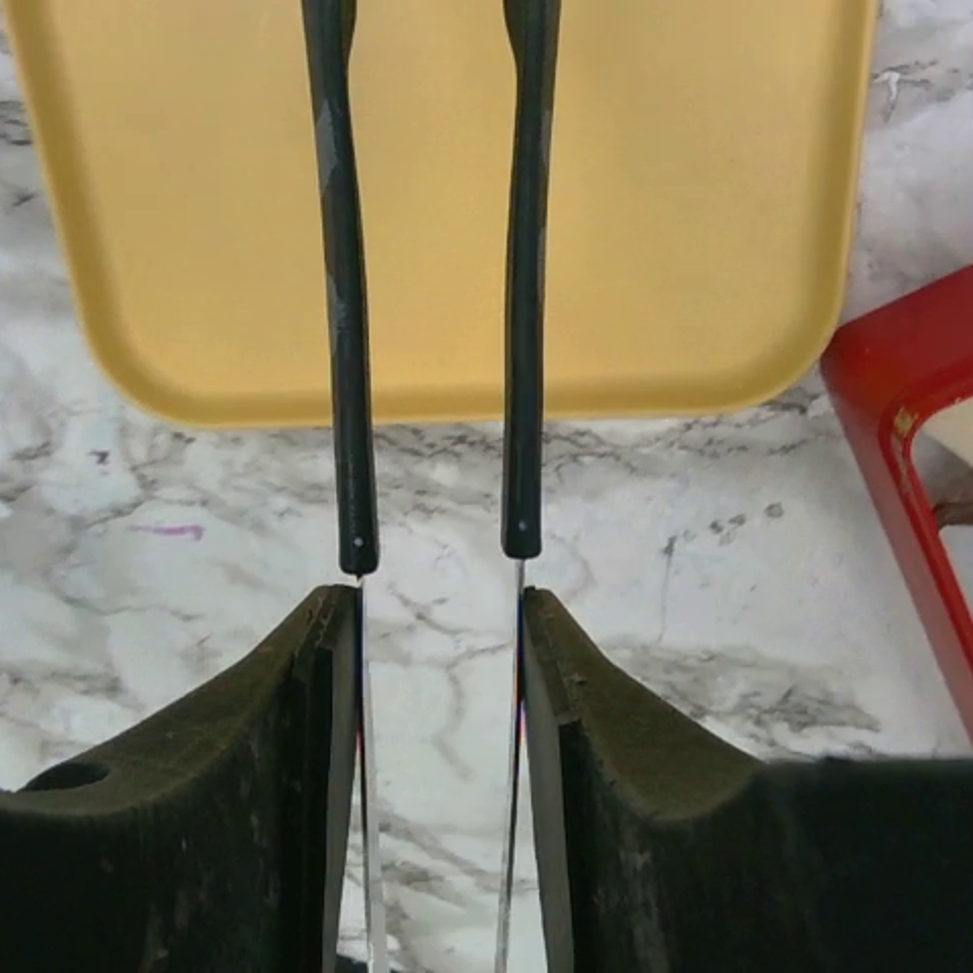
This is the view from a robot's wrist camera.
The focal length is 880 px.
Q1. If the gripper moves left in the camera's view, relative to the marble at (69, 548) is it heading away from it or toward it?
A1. toward it

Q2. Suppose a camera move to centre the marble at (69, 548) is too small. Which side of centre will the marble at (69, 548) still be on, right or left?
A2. left

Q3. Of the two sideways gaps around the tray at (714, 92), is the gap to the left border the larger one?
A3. yes

